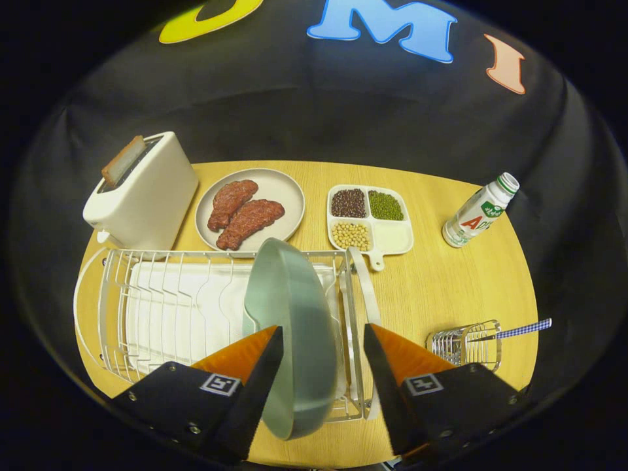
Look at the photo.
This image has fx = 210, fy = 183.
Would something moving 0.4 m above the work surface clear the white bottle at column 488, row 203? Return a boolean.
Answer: true
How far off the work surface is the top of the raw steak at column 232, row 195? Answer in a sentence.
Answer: Measured up from the work surface, the highest point of the raw steak at column 232, row 195 is at 0.028 m.
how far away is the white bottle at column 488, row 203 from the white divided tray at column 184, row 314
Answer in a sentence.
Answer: The actual distance between the white divided tray at column 184, row 314 and the white bottle at column 488, row 203 is close to 0.506 m.
